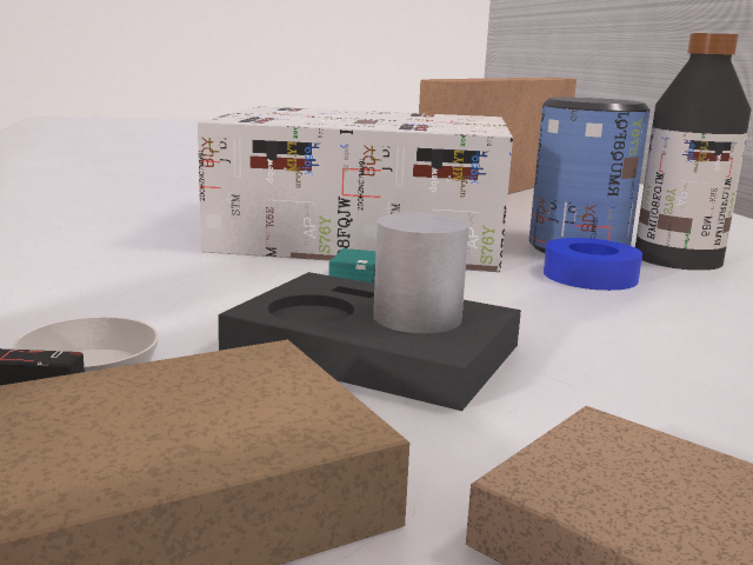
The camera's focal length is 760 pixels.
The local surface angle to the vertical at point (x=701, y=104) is 27°.
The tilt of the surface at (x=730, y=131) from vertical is 1°.
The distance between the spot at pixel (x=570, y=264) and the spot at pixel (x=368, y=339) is 202 millimetres.
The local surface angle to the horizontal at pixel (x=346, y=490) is 90°.
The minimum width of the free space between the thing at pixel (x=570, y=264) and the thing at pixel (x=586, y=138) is 7 millimetres.
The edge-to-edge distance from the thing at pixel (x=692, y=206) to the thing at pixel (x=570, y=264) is 36 millimetres.
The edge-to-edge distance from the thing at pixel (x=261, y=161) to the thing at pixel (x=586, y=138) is 24 millimetres.
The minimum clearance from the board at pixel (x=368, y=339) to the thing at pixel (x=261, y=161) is 93 millimetres.
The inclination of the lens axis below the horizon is 17°.
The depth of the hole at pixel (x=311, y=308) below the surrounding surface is 6 millimetres.
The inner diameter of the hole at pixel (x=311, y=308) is 42 millimetres.
